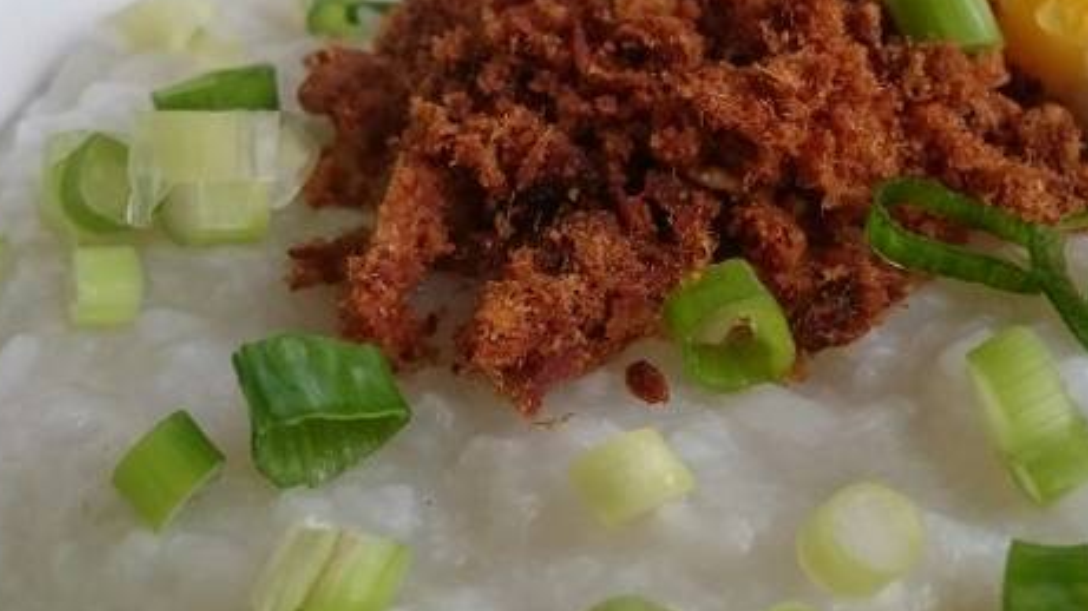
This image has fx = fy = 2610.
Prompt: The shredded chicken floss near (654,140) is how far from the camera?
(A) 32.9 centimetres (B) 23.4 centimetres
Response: B

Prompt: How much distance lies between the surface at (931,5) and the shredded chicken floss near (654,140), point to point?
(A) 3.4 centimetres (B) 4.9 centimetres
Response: A

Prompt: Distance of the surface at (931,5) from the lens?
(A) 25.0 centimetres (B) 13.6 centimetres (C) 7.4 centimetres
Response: A

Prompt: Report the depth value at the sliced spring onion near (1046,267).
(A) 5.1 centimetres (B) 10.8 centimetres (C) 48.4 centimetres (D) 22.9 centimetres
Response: D

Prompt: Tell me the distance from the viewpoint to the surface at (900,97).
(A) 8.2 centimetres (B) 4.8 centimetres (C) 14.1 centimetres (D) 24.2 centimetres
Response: D

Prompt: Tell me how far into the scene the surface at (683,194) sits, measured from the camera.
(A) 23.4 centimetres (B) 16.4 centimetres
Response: A

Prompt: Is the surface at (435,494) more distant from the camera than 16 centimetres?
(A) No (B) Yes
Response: B

